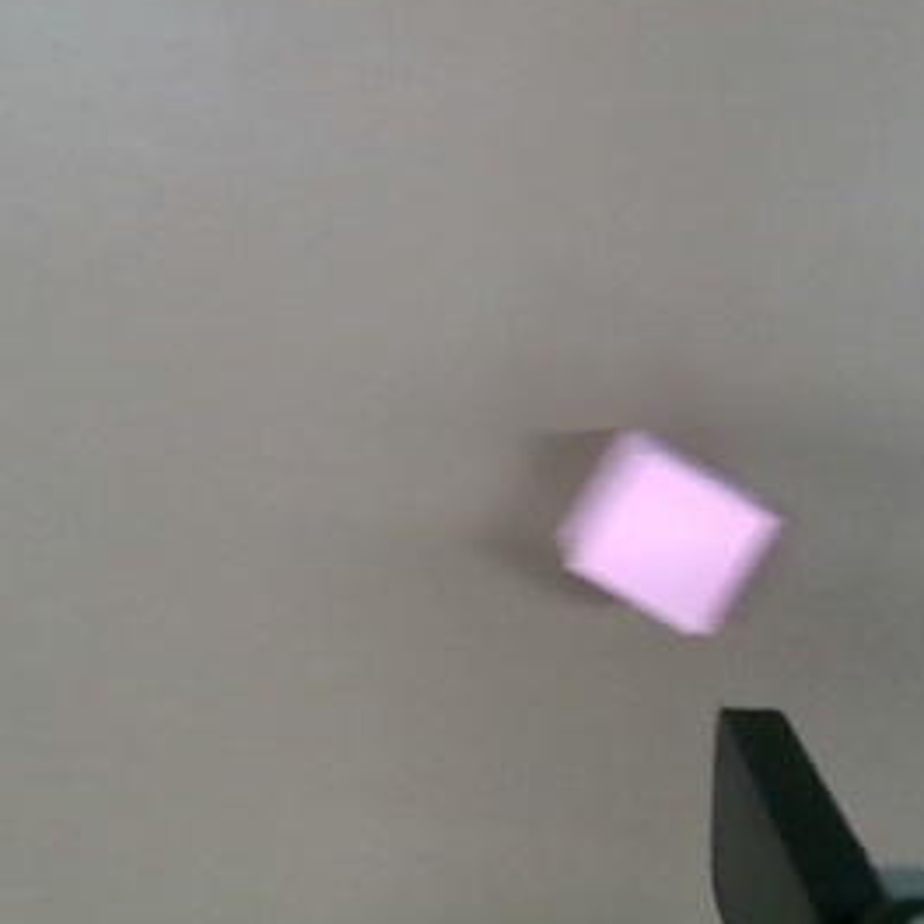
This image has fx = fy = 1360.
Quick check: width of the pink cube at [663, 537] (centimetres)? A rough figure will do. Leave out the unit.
8
